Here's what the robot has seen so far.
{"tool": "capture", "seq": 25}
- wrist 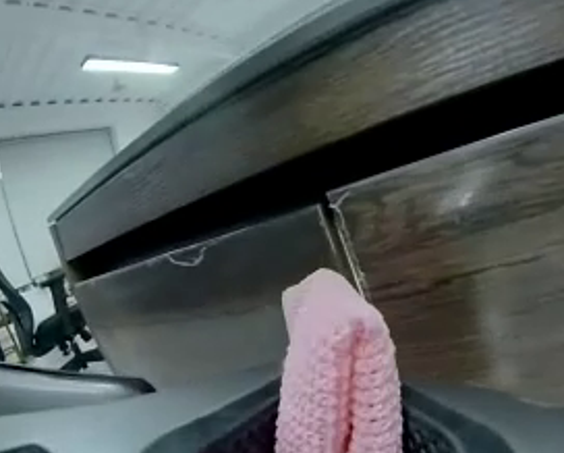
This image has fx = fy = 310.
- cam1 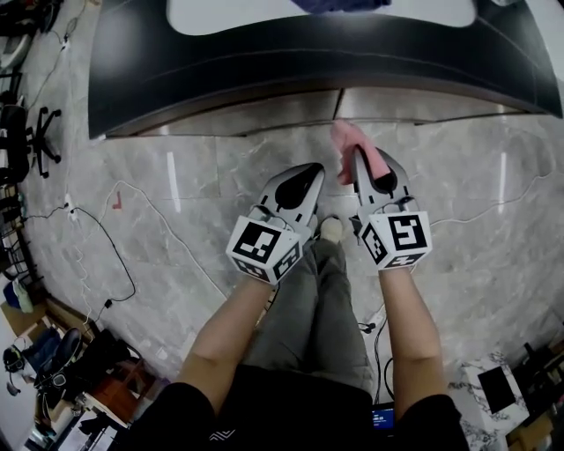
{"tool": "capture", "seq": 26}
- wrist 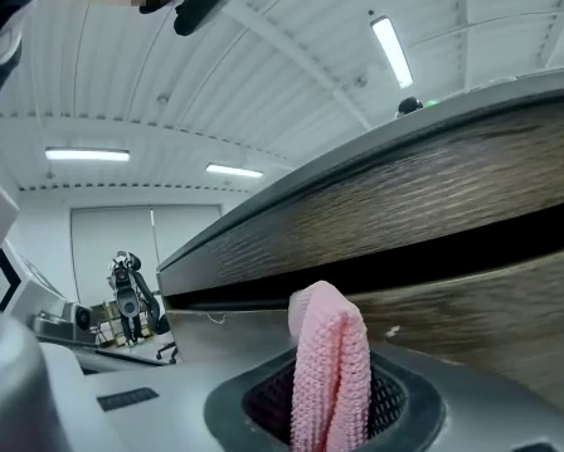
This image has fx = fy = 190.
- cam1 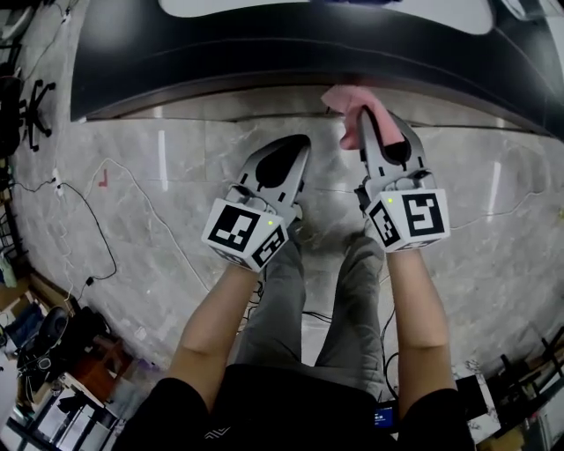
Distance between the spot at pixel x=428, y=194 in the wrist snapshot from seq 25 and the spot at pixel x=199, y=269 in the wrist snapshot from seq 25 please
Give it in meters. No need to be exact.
approximately 0.18 metres
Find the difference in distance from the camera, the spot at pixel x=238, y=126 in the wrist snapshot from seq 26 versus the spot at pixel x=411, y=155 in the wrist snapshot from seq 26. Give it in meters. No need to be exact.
approximately 2.92 metres
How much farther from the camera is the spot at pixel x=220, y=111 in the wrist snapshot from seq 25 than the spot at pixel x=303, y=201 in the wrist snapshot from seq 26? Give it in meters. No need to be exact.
0.07 metres
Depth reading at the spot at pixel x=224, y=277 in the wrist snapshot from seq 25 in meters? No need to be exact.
approximately 0.24 metres
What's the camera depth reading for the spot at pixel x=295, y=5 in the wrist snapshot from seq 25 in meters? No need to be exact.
approximately 3.51 metres
